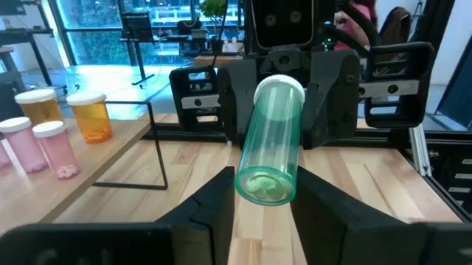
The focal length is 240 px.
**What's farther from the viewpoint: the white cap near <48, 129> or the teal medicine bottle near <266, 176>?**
The white cap

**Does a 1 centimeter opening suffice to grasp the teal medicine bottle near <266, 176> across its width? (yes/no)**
No

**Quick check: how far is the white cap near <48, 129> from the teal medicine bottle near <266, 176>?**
About 10.3 inches

